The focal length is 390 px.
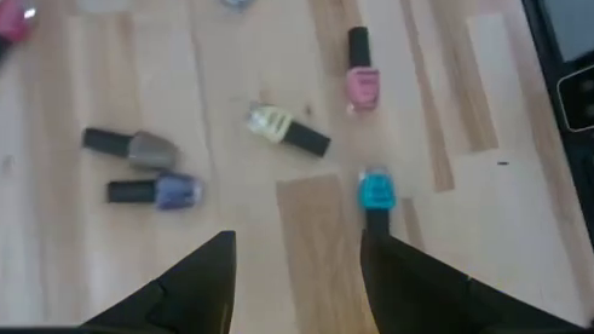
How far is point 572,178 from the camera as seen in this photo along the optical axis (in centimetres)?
33.0

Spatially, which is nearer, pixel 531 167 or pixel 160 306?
pixel 160 306

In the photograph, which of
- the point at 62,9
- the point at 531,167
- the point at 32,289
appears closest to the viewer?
the point at 32,289

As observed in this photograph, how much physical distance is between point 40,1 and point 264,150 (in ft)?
0.672

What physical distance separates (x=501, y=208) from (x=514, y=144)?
54 mm

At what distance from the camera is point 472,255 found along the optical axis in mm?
301

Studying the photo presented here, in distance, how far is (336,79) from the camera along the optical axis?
311 millimetres

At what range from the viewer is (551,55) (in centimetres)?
34.2

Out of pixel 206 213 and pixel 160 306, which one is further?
pixel 206 213

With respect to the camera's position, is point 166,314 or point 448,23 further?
point 448,23

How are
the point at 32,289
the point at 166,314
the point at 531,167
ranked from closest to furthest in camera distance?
the point at 166,314 → the point at 32,289 → the point at 531,167

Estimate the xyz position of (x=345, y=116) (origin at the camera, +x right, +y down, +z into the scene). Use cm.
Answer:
(3.6, -3.8, 30.6)

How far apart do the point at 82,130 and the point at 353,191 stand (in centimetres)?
20.3

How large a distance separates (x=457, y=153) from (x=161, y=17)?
0.253 m

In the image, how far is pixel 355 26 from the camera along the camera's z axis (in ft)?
1.055

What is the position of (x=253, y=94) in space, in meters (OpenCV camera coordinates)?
(-0.034, -0.054, 0.297)

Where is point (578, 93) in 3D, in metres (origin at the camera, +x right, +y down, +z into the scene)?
(0.216, -0.056, 0.318)

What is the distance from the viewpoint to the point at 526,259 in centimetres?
30.8

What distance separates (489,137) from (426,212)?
82mm

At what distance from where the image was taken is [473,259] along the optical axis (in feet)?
0.988

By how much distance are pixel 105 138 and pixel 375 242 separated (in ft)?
0.751

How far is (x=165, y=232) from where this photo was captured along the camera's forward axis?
268mm

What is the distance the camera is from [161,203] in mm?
260
